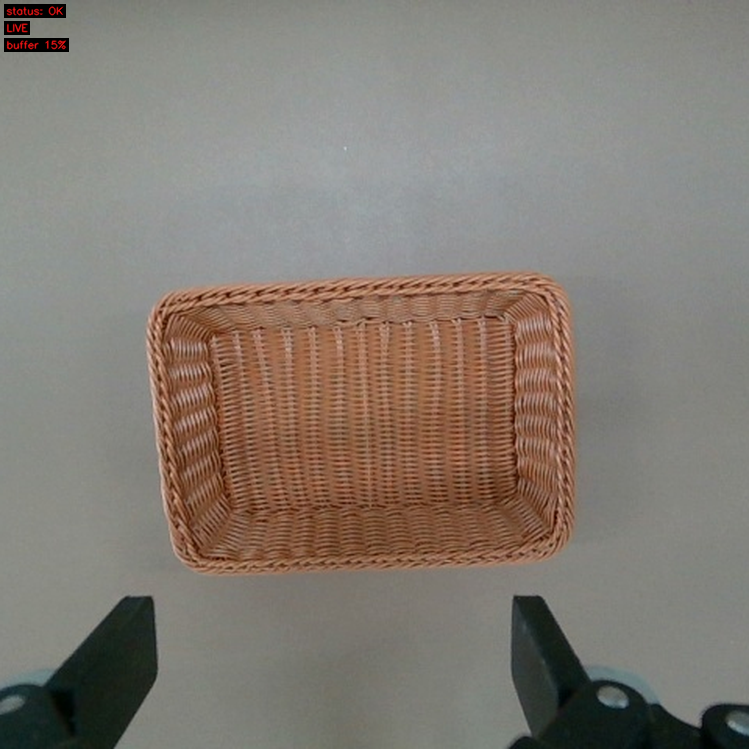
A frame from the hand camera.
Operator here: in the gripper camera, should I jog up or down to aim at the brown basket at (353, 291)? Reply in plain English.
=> Move up in the image.
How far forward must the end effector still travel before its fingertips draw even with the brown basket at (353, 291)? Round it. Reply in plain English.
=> 34 centimeters from the fingertips.
